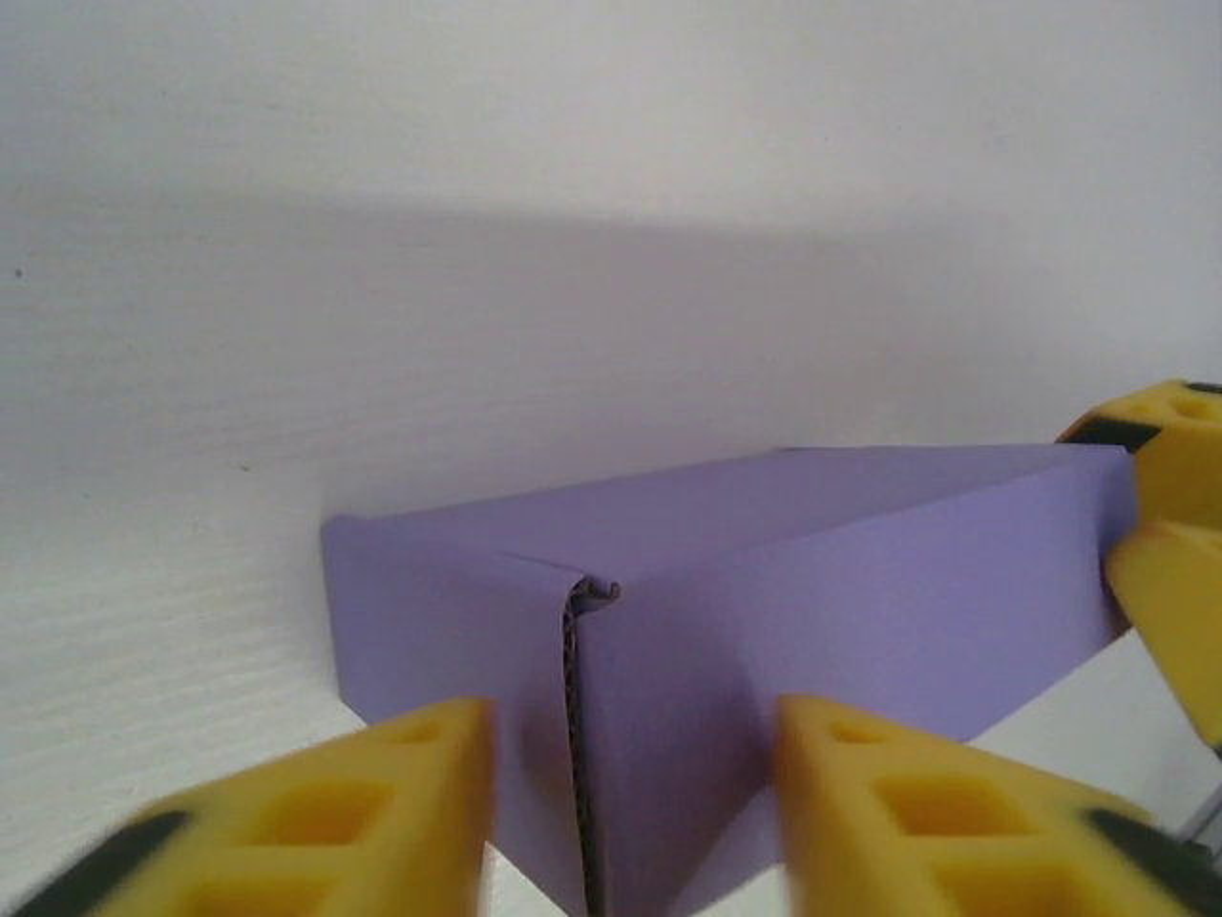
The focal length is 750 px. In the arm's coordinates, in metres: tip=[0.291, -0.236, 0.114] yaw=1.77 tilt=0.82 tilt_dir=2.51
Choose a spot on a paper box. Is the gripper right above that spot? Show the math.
Paper box: pixel (634, 616)
Going straight down, the gripper lands at: (620, 736)
Error right in the picture: about -0.005 m
Error up in the picture: about 0.016 m
Picture right, in the arm's axes = (cos(yaw), sin(yaw)) = (cos(1.77), sin(1.77)) = (-0.198, 0.980)
Picture up, in the arm's axes = (-sin(yaw), cos(yaw)) = (-0.980, -0.198)
Move = error right * picture right + error up * picture up = -0.005 * (-0.198, 0.980) + 0.016 * (-0.980, -0.198) = (-0.015, -0.008) m
Target = tip + move = (0.291, -0.236) + (-0.015, -0.008) = (0.276, -0.244) m
Distance to move = sqrt((-0.015)^2 + (-0.008)^2) = 0.017 m
Lined up (within 0.02 m)? 0.017 < 0.02, so yes
